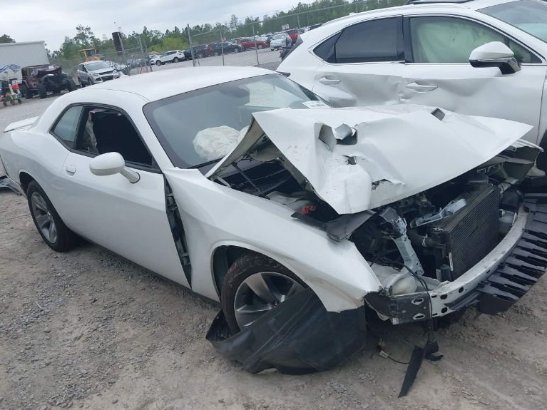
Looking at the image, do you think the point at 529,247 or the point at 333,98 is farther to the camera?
the point at 333,98

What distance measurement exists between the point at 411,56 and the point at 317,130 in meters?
2.74

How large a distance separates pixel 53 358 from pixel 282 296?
176 cm

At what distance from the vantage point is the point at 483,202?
2.95 metres

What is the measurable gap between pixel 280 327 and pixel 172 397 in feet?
2.56

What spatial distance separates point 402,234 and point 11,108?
86.1 feet

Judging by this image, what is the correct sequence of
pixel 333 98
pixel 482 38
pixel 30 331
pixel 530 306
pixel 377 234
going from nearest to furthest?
pixel 377 234 < pixel 530 306 < pixel 30 331 < pixel 482 38 < pixel 333 98

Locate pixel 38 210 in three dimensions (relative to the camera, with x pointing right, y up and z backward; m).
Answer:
(-2.38, -0.06, -5.24)

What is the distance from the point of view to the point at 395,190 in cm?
266

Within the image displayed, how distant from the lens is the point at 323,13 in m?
15.0

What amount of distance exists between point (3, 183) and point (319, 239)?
6.83 metres

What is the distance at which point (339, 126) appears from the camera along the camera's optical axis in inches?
120

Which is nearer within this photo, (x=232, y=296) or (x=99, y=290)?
(x=232, y=296)

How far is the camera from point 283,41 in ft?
55.4

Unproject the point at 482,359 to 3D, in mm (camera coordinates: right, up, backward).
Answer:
(1162, -857, -2859)

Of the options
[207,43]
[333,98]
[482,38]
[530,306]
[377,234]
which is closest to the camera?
[377,234]

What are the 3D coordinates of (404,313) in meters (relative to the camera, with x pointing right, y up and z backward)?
(0.63, -0.52, -2.46)

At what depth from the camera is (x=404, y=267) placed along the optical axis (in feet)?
8.67

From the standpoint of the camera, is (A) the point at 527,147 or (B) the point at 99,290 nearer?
(A) the point at 527,147

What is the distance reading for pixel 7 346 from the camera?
379 centimetres

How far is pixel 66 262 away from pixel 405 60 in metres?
3.88

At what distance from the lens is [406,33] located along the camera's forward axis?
518 cm

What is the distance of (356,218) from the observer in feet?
8.57
